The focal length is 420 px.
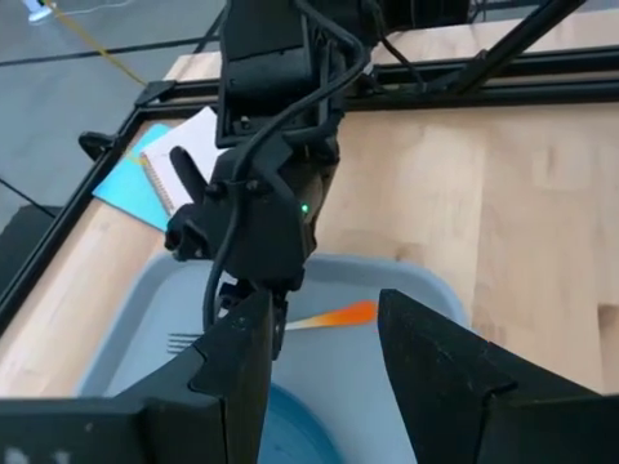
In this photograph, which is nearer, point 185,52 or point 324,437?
point 324,437

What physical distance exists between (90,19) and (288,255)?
13.415 feet

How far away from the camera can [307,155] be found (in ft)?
0.855

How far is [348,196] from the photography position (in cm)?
48.8

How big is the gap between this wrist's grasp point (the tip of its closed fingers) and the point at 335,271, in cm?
30.8

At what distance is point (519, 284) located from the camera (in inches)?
14.82

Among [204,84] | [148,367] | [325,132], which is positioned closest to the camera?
[325,132]

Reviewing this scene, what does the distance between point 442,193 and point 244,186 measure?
0.293 meters

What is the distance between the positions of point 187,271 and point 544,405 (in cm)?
46.2

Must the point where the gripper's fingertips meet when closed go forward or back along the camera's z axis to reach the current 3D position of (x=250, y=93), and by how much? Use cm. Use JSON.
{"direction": "forward", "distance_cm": 15.2}

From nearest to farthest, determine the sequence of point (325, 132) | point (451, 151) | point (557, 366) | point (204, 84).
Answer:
point (325, 132) < point (557, 366) < point (451, 151) < point (204, 84)

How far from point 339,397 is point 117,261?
1.110 ft

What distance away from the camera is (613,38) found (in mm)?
504

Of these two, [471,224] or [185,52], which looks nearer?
[471,224]

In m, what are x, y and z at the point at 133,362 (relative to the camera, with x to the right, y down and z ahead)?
(-0.186, 0.138, 0.430)

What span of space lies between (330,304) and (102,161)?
1.480 ft

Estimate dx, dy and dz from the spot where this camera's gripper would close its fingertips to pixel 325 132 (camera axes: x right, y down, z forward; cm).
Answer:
(0.3, -8.1, 14.5)

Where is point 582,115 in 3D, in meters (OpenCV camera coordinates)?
(0.298, -0.128, 0.465)

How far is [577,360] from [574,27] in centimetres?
43.4

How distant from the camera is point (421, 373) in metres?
0.083

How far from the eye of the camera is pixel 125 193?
59.2 cm

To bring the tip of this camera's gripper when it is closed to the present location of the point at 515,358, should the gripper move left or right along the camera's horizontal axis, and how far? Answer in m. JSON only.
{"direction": "right", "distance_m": 0.027}

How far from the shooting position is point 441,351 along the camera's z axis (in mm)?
73

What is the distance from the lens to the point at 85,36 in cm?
321.0

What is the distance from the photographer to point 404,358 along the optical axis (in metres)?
0.091

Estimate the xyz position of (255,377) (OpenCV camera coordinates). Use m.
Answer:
(-0.009, 0.026, 0.073)

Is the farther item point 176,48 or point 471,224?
point 176,48
